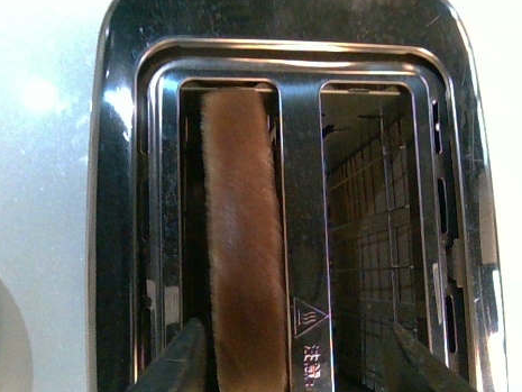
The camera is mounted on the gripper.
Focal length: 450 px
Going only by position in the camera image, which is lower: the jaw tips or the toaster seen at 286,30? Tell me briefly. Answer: In the camera image, the jaw tips appear lower than the toaster seen at 286,30.
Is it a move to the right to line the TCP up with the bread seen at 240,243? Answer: no
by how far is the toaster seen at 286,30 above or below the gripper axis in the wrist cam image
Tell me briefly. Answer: Moving 5.3 cm up aligns it.
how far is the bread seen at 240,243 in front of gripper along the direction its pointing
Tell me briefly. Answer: Looks like 5.7 cm.
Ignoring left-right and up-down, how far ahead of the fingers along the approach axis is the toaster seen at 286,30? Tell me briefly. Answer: Close to 10.9 cm.
